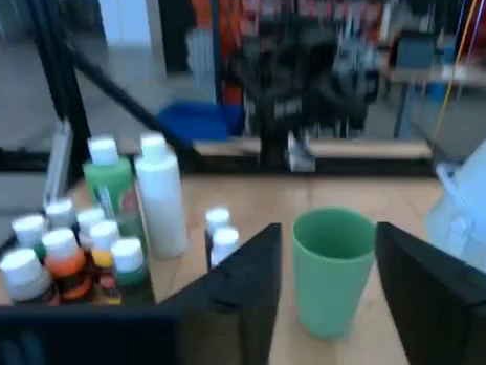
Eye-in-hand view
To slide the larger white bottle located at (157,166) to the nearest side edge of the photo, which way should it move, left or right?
left
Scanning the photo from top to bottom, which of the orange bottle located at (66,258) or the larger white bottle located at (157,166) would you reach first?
the larger white bottle
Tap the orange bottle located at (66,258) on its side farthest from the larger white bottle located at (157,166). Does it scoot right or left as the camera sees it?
right
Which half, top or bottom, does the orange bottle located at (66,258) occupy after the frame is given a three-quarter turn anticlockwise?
top
